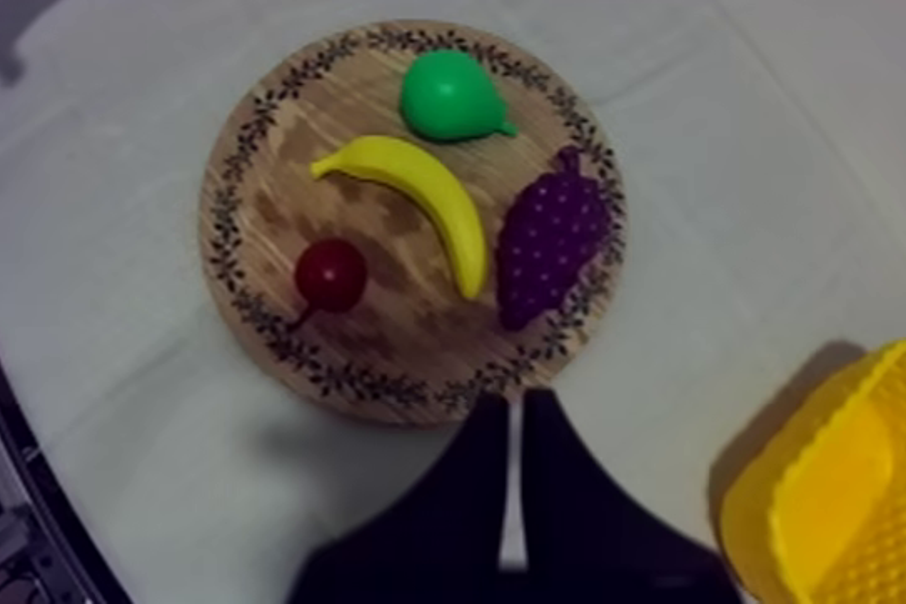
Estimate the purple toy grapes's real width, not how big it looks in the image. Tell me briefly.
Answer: The purple toy grapes are approximately 60 millimetres in width.
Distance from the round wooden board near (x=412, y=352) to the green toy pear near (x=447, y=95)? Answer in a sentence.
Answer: From the green toy pear near (x=447, y=95) to the round wooden board near (x=412, y=352) it is 173 millimetres.
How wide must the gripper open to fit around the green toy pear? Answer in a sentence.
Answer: A grasp on the green toy pear requires a jaw opening of about 66 millimetres.
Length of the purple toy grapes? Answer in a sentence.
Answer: The longest measurement of the purple toy grapes is around 103 millimetres.
